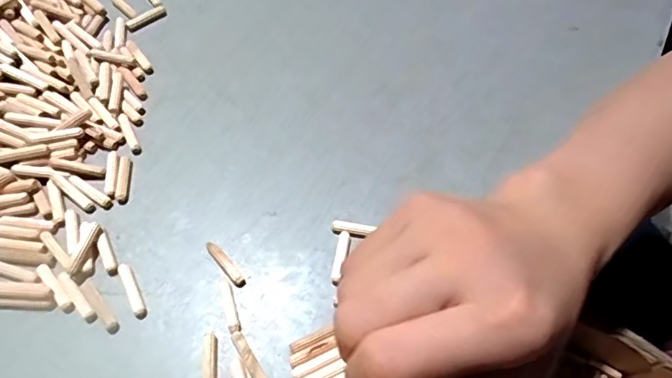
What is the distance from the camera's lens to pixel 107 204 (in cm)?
28.2

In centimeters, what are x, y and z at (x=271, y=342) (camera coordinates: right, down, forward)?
(-3.2, 7.7, 24.7)

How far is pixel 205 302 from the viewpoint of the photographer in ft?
0.838

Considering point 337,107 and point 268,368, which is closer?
point 268,368

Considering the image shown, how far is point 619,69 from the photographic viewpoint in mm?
354

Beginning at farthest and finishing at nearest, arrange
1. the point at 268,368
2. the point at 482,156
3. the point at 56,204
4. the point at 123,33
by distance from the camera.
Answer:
1. the point at 123,33
2. the point at 482,156
3. the point at 56,204
4. the point at 268,368

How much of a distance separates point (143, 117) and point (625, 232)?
278 mm

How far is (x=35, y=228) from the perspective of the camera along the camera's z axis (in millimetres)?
271

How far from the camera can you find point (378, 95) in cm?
33.2

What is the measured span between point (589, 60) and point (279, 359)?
298 millimetres

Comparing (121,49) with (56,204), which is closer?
(56,204)

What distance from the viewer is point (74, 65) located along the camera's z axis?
31.7 centimetres

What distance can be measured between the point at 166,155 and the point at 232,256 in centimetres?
8.2

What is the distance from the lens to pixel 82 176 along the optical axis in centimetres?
28.8

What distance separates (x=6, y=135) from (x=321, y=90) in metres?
0.187

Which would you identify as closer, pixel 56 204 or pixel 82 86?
pixel 56 204

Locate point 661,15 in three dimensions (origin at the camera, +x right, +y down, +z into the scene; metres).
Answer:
(0.253, -0.135, 0.387)

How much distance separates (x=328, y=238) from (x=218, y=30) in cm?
18.0

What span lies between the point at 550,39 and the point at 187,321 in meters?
0.316

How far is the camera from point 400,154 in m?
0.306

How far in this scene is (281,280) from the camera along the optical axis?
264 mm

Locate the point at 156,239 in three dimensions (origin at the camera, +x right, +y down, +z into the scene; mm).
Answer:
(-99, 28, 274)

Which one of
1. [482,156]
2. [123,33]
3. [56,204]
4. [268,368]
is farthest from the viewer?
[123,33]
